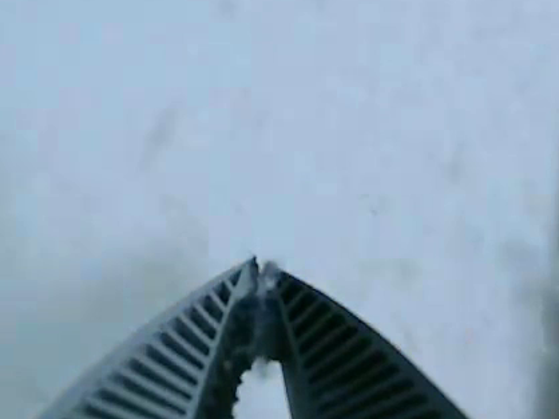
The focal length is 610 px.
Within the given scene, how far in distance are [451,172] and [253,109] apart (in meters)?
0.056

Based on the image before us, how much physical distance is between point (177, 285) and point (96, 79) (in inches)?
2.58

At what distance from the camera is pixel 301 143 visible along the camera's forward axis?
164 millimetres

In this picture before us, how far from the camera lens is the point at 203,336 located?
0.346 ft

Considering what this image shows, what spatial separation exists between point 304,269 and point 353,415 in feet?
0.204

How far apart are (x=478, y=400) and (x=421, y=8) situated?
109mm

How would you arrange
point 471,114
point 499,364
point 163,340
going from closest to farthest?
point 163,340 → point 499,364 → point 471,114

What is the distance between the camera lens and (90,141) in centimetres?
16.7

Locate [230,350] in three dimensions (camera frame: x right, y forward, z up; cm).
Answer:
(-0.9, 10.8, -2.4)

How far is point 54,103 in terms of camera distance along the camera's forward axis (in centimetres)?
17.1

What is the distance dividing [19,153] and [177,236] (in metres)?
0.051

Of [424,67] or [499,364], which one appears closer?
[499,364]

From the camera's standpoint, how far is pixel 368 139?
16.4 centimetres

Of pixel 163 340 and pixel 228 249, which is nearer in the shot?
pixel 163 340

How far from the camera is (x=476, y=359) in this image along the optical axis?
14.4 cm

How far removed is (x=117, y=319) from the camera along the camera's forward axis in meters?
0.151

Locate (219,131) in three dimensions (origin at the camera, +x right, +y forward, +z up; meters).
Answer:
(-0.016, 0.166, 0.021)

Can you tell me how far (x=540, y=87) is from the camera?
0.551ft

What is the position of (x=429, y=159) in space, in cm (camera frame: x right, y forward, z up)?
(4.0, 16.1, 1.3)

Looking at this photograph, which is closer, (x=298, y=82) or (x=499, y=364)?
(x=499, y=364)

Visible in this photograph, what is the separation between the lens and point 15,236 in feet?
0.520

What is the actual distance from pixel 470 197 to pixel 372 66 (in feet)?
0.152

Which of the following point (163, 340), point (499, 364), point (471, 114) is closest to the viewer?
point (163, 340)
